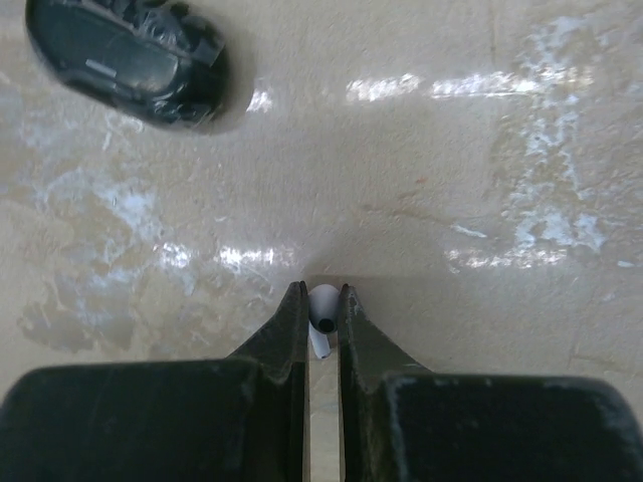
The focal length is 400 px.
the glossy black rounded earbuds seen at [126, 61] depth (from camera) (inches) ... 4.6
measured depth of the mottled beige tabletop seen at [473, 181] (inches) ... 5.3
camera range to the spot at [226, 315] (inches) ... 6.5
depth margin the spot at [77, 100] over the spot at [45, 17] (inches) ... 1.2
the spot at [376, 208] camera depth (inches) ... 5.6
